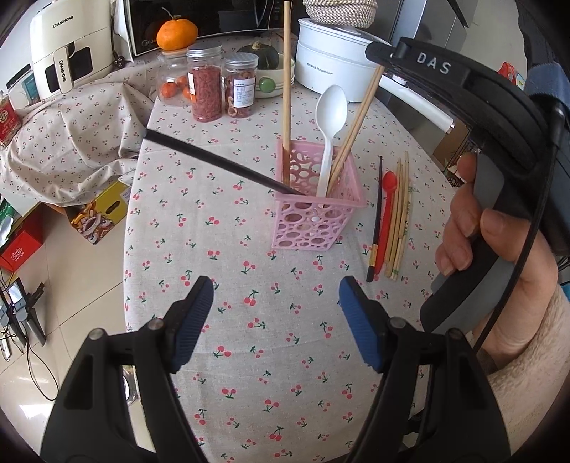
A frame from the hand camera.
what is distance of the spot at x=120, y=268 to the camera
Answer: About 50.8 centimeters
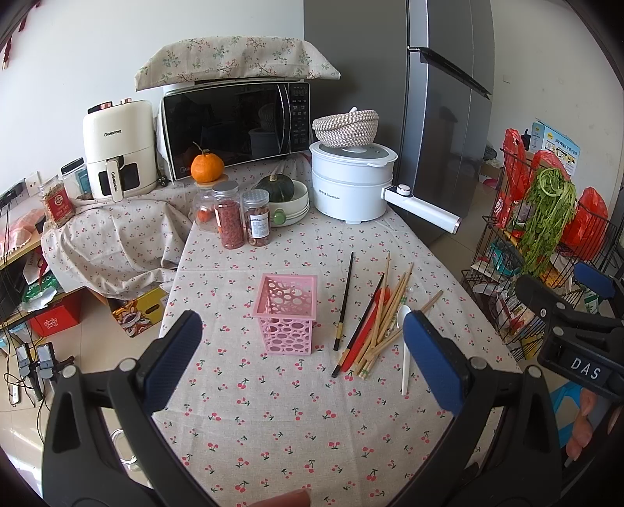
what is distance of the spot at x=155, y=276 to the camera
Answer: About 64.4 centimeters
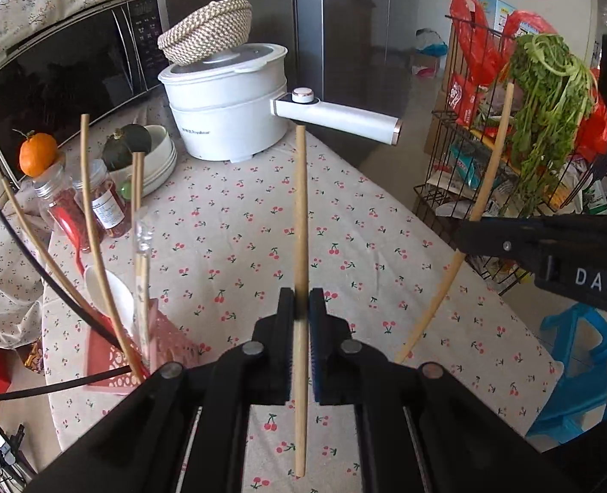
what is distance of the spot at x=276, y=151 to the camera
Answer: About 45.9 centimeters
